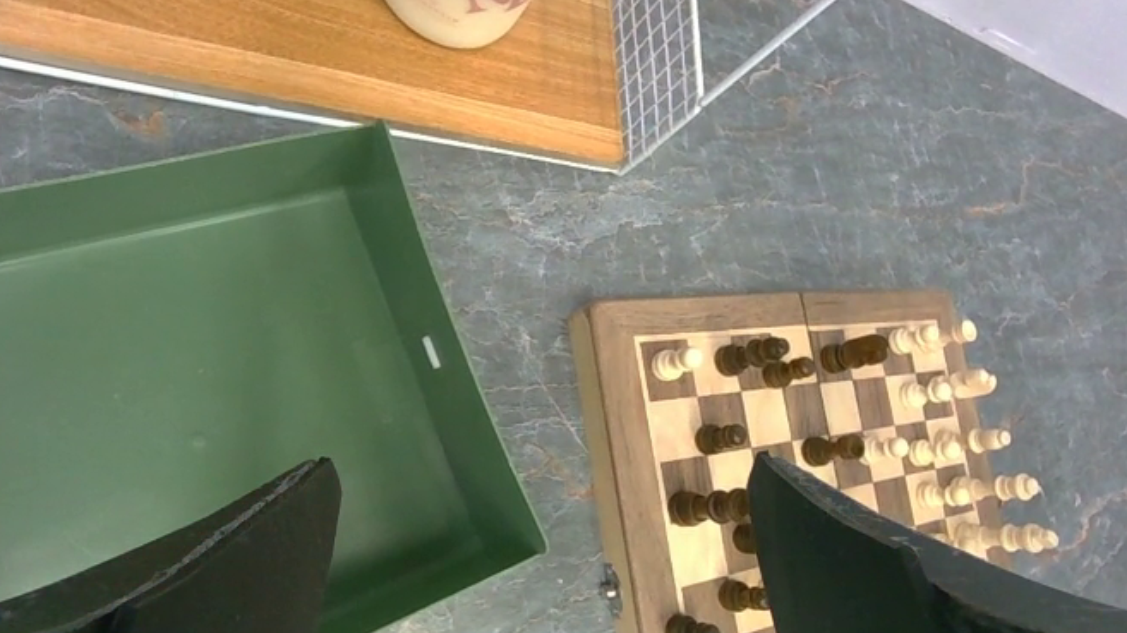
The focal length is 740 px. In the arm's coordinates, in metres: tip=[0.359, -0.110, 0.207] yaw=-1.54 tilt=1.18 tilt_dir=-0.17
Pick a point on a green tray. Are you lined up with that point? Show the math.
Green tray: at (114, 338)
Going straight down, the gripper lands at: (345, 525)
Gap right in the image ≈ -0.096 m
Gap up in the image ≈ 0.069 m
Image right, in the arm's axes = (cos(yaw), sin(yaw)) = (cos(-1.54), sin(-1.54)) = (0.031, -1.000)
Image up, in the arm's axes = (-sin(yaw), cos(yaw)) = (1.000, 0.031)
Move = gap right * image right + gap up * image up = -0.096 * (0.031, -1.000) + 0.069 * (1.000, 0.031) = (0.066, 0.098) m
New position = tip + move = (0.359, -0.110) + (0.066, 0.098) = (0.425, -0.012) m
Length of the move = sqrt(0.066^2 + 0.098^2) = 0.118 m
Lined up (within 0.02 m)? 0.118 >= 0.02, so no
